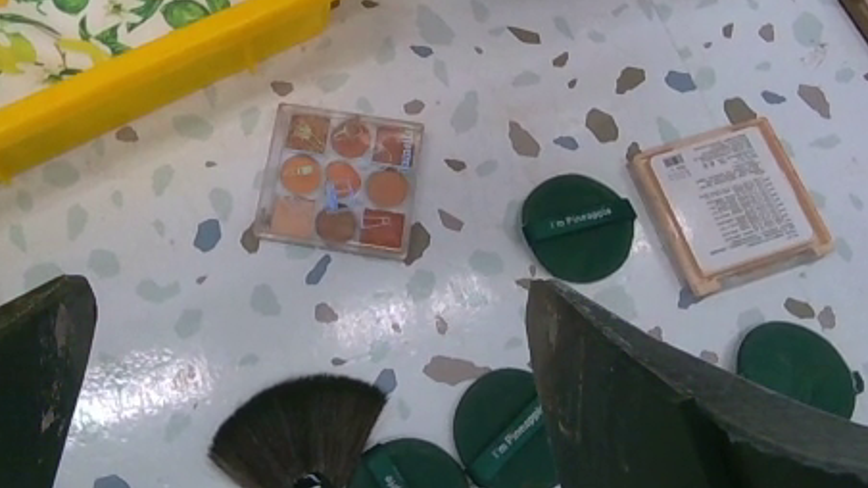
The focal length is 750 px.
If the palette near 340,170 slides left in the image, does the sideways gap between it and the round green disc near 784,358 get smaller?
No.
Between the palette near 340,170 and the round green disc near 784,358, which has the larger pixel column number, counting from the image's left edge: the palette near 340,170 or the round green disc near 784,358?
The round green disc.
